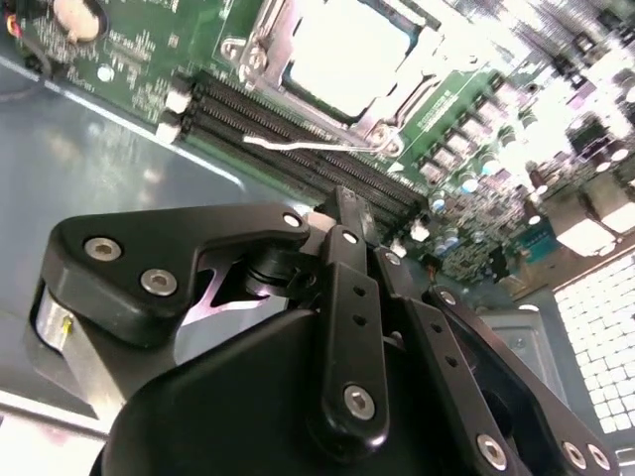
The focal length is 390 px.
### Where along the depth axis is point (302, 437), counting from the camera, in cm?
6.3 centimetres

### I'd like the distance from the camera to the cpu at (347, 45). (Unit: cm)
16.9 centimetres

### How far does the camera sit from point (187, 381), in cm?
6.2 centimetres

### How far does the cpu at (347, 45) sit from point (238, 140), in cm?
8.0 centimetres

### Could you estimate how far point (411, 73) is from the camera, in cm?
17.6 centimetres

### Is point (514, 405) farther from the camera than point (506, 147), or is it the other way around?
point (506, 147)

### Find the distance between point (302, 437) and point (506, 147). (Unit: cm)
17.9 centimetres

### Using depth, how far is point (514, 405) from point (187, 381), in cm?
7.9 centimetres

